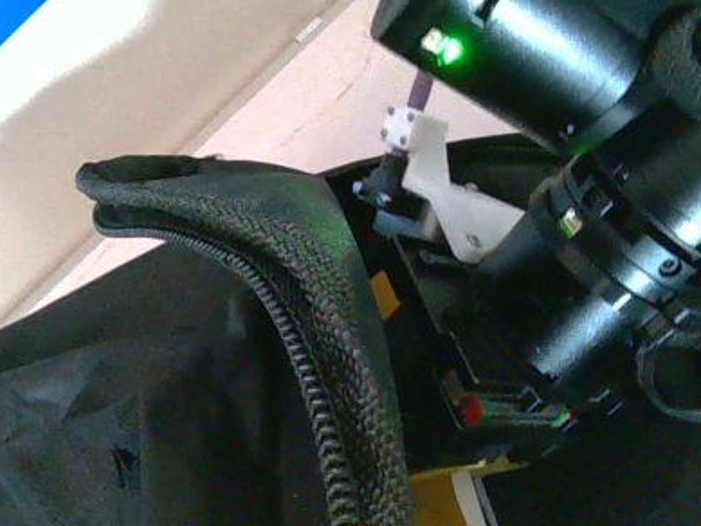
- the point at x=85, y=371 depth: 31.4 cm
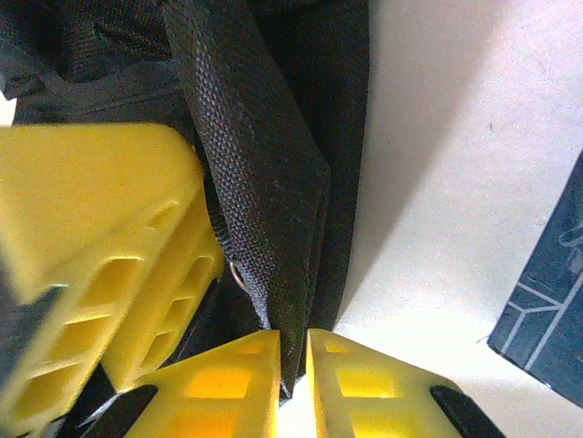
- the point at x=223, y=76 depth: 7.8 cm
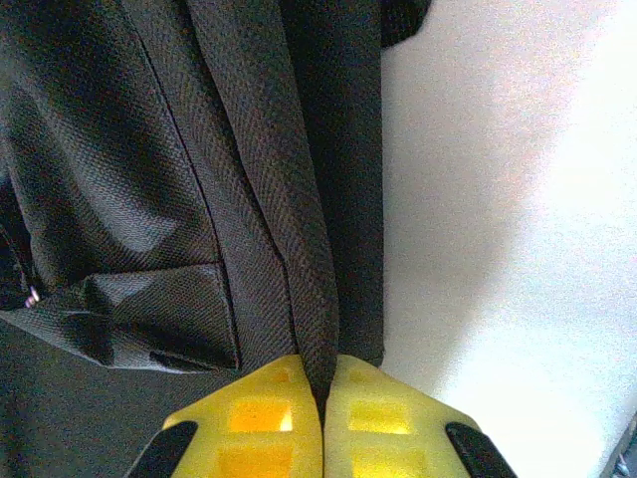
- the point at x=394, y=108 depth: 10.7 cm
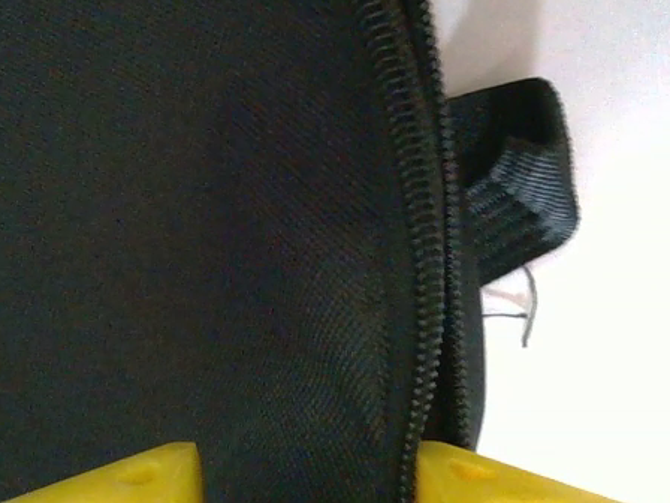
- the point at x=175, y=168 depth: 13.8 cm
